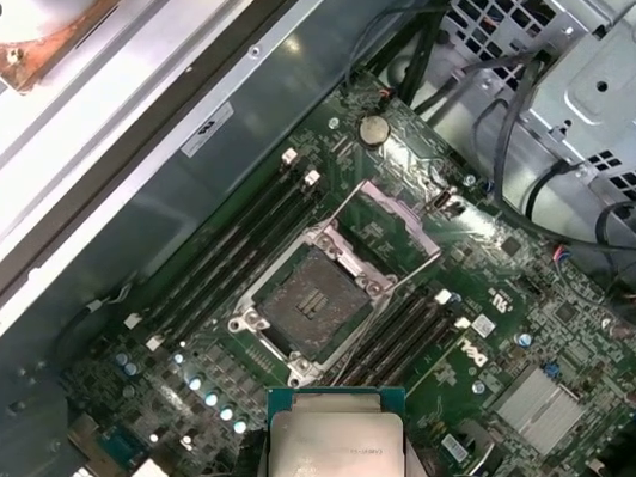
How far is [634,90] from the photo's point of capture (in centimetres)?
25.1

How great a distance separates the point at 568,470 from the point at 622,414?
53 millimetres

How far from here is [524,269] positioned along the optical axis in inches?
12.83

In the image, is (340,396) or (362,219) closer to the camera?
(340,396)

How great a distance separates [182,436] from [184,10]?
0.30 m

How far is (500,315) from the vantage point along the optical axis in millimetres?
323

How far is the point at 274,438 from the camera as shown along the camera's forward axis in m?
0.15

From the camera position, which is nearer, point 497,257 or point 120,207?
point 120,207

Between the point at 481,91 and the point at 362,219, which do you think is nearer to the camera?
the point at 362,219

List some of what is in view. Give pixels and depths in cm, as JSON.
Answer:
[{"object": "cpu", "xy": [335, 463], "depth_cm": 14.7}]

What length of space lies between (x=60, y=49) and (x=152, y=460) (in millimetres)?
291

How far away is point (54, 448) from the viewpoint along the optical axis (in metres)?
0.24

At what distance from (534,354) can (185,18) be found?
1.133 feet

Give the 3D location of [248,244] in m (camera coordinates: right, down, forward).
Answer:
(-0.047, 0.004, 0.319)

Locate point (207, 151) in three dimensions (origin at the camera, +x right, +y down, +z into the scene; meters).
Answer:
(-0.054, -0.043, 0.234)

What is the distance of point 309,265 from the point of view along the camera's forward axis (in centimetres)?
31.9

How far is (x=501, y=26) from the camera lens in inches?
11.89

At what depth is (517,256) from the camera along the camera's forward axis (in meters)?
0.33
